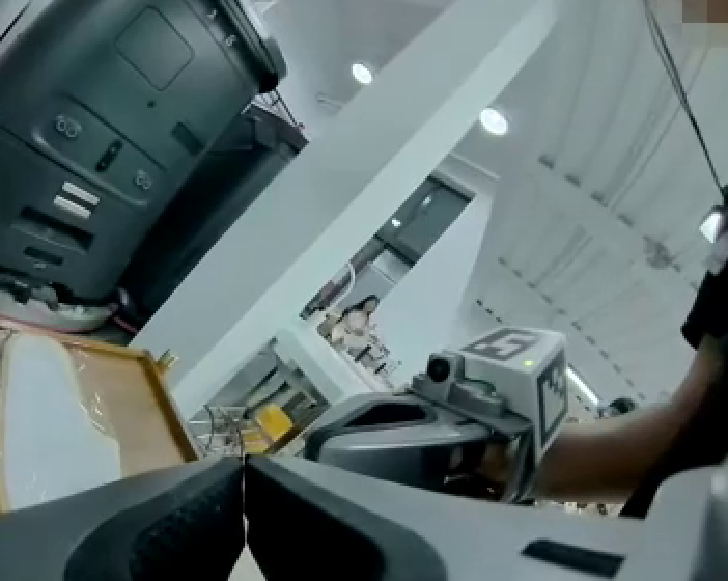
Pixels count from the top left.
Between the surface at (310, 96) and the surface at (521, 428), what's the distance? Approx. 6.757m.
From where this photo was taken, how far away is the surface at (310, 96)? Approx. 5.639m.
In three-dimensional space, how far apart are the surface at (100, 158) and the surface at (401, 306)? Approx. 5.517m.
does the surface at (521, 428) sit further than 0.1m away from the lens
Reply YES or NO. YES.
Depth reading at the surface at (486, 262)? Approx. 4.322m.
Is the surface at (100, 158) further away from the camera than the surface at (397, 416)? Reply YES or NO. YES.
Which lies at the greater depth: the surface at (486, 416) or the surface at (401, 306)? The surface at (401, 306).
